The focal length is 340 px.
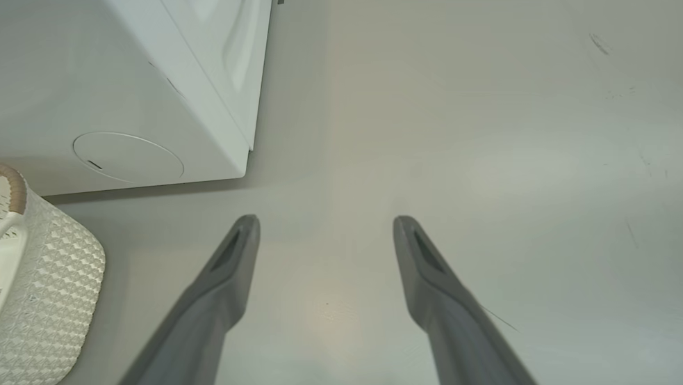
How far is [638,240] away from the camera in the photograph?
0.354 m

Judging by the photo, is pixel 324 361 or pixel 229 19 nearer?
pixel 324 361

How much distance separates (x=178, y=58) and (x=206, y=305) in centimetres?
28.3

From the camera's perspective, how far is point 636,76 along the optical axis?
0.463 metres

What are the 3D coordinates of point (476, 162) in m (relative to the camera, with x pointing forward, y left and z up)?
(0.427, -0.160, 0.035)

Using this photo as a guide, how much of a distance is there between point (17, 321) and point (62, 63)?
0.231m

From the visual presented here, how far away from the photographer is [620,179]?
392mm

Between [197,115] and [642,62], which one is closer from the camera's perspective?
[197,115]

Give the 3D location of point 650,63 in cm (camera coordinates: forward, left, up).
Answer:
(47.2, -39.9, 16.6)

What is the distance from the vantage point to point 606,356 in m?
0.305

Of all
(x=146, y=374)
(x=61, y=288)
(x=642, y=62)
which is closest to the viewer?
(x=146, y=374)

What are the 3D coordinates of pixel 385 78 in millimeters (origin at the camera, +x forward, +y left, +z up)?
(524, -63, 167)

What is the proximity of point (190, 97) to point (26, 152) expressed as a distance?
0.728 feet

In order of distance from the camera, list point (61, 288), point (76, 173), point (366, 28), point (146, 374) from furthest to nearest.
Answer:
point (366, 28)
point (76, 173)
point (61, 288)
point (146, 374)

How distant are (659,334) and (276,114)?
50.4 centimetres

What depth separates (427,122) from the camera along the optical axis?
47.0 cm

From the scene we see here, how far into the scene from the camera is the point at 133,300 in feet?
1.262

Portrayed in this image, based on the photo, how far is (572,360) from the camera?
0.306 metres

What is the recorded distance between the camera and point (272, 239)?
40.7 cm

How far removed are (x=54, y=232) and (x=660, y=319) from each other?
59.7cm

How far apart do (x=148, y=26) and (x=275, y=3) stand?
19.10 inches

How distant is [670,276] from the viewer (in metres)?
0.333

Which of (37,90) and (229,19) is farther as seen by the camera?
(229,19)
